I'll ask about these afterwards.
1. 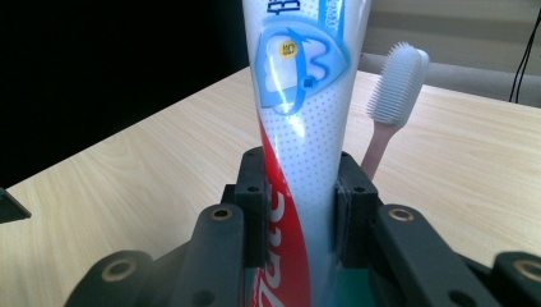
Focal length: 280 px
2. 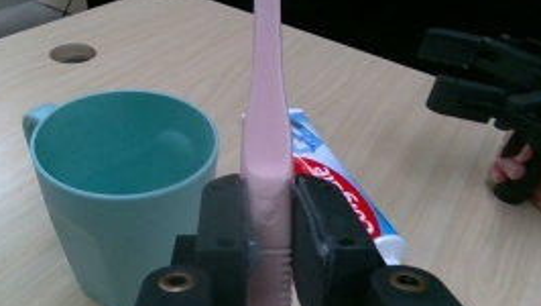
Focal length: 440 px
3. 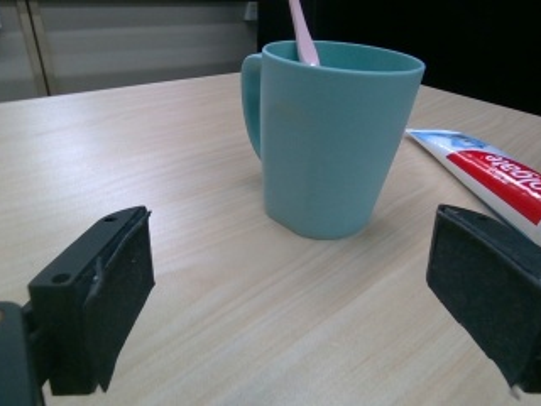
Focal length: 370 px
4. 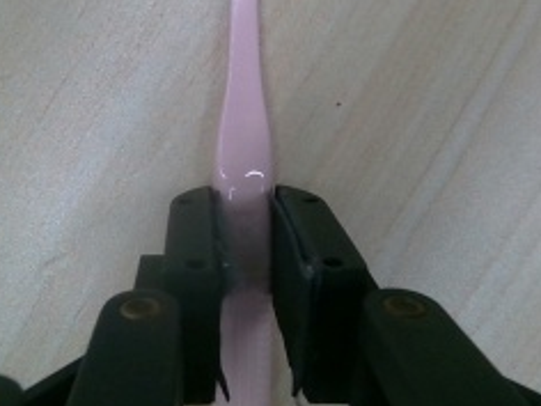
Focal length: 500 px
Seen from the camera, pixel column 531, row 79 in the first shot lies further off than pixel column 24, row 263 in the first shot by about 0.77 m.
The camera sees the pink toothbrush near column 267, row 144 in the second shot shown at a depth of 0.09 m.
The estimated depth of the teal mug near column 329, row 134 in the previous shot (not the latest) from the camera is 0.18 m.
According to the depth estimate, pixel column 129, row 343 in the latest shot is 0.06 m from the camera.
